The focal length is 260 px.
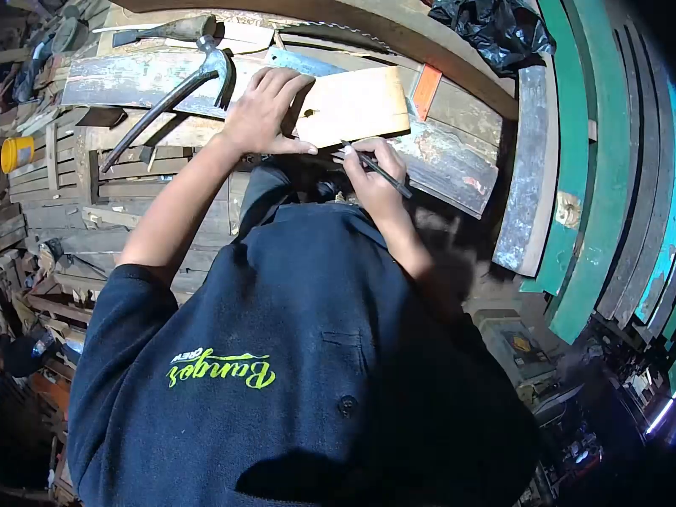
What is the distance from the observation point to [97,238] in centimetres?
114.4

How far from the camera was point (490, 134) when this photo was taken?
455mm

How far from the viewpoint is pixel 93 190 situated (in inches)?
35.96

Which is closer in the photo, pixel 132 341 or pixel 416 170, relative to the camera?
pixel 132 341

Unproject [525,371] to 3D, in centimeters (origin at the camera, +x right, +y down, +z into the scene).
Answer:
(116.3, 69.2, 115.1)

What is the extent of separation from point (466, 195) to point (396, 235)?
20.4cm

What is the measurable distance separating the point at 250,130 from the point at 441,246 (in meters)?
1.348

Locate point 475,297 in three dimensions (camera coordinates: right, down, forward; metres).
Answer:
(0.956, 0.293, 1.598)

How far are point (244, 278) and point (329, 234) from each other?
120 millimetres

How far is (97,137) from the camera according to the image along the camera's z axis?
32.5 cm

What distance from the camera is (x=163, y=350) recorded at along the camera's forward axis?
0.161 m

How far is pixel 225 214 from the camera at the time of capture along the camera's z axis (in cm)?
127.2

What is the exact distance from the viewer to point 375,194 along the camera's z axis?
341 mm

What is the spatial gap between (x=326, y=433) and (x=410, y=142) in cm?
41.8

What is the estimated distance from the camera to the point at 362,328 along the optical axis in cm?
20.5

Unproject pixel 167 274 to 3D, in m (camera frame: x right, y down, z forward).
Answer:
(-0.205, 0.025, 0.265)

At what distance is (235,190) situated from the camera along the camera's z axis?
4.048ft

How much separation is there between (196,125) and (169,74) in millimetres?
117

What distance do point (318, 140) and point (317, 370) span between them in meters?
0.322
